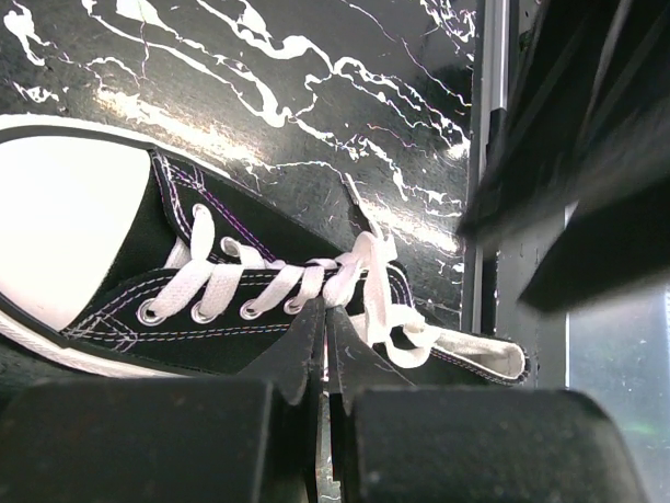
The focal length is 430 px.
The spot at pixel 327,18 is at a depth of 26.7 cm.
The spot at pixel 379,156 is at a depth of 28.1 cm.
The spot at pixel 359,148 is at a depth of 27.0 cm.
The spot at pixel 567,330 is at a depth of 41.4 cm.
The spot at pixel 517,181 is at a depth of 11.4 cm.
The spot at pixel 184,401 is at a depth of 4.0 cm.
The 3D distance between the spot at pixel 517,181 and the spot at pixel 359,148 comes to 16.6 cm.
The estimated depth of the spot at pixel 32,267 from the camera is 12.2 cm.
